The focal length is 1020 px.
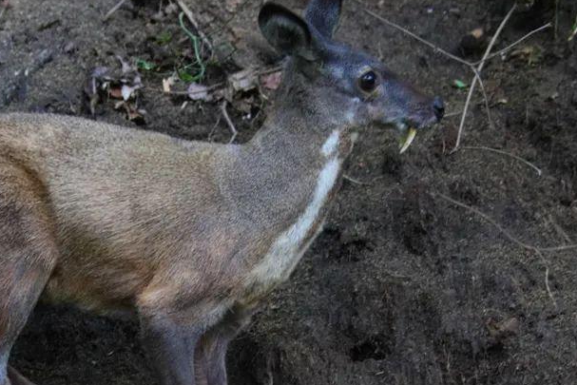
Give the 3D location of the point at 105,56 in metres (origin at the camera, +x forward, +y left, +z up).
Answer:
(8.13, 1.45, 1.08)

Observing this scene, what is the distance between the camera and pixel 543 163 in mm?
7364

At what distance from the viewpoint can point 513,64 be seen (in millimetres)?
7968

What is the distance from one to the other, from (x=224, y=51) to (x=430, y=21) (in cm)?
170

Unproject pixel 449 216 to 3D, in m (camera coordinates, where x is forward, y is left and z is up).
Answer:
(7.06, -1.11, -0.16)

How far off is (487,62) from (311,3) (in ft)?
6.97

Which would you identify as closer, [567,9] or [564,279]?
[564,279]

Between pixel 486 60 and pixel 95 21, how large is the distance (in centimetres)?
318

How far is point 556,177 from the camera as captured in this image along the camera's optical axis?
7.30 meters

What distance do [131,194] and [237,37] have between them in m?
2.65

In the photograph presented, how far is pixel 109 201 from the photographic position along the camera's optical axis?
19.7 ft

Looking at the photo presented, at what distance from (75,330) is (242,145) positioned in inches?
72.1

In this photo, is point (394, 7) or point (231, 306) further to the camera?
point (394, 7)

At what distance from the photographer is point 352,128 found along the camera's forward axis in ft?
20.1

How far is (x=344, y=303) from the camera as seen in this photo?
267 inches

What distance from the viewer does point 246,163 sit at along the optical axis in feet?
19.9

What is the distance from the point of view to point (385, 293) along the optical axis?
6.69m

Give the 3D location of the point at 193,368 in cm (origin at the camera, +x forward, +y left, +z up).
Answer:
(593, 55, -102)

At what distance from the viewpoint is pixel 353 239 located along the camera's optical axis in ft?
23.2

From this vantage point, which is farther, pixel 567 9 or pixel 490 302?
pixel 567 9

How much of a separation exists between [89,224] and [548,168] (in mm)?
3335
